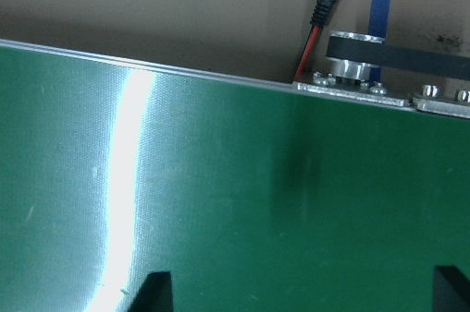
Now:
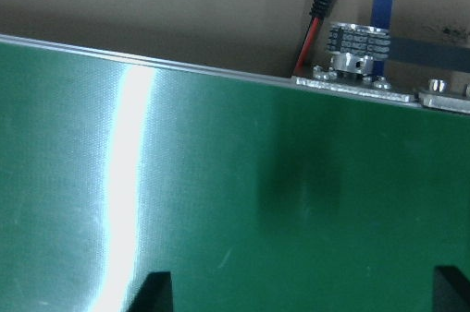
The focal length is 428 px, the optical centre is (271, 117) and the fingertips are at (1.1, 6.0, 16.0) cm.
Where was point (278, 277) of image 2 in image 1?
[278, 275]
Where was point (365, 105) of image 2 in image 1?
[363, 109]
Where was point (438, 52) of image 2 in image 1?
[431, 59]
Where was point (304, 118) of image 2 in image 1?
[305, 121]
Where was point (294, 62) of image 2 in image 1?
[295, 68]
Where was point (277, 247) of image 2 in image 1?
[277, 246]
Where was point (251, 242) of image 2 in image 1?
[252, 241]
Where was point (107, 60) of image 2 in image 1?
[109, 64]
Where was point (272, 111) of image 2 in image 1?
[273, 114]
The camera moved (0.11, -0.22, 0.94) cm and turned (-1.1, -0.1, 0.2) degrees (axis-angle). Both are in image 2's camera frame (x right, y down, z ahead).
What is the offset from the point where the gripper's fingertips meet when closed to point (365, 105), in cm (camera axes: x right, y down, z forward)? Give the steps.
Match in image 1: (363, 109)
Lens distortion: small
Without the rotation = (363, 109) rotated by (1.1, 0.1, -0.2) degrees = (364, 100)
Disparity in y = 100 - 105 = -5 px, too small to triangulate
Depth by eye ≈ 16.8 cm
Right of the camera = (x - centre x) * depth / focal length = (365 - 271) * 16.8 / 428 = 3.7 cm
Down from the camera = (y - centre y) * depth / focal length = (105 - 117) * 16.8 / 428 = -0.5 cm
Offset = (right, down, depth) - fingertips = (3.7, -0.5, 16.8) - (1.1, 6.0, 16.0) = (2.6, -6.5, 0.8) cm
Is that point where the fingertips would close? no
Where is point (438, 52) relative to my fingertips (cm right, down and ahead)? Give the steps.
Match in image 1: (431, 59)
Lens distortion: small
Without the rotation = (431, 59) rotated by (1.1, 0.1, -0.2) degrees = (432, 50)
Disparity in x = 432 - 438 = -6 px, too small to triangulate
Depth by eye ≈ 17.8 cm
Right of the camera = (x - centre x) * depth / focal length = (438 - 271) * 17.8 / 428 = 6.9 cm
Down from the camera = (y - centre y) * depth / focal length = (52 - 117) * 17.8 / 428 = -2.7 cm
Offset = (right, down, depth) - fingertips = (6.9, -2.7, 17.8) - (1.1, 6.0, 16.0) = (5.8, -8.7, 1.8) cm
Is that point where the fingertips would close? no
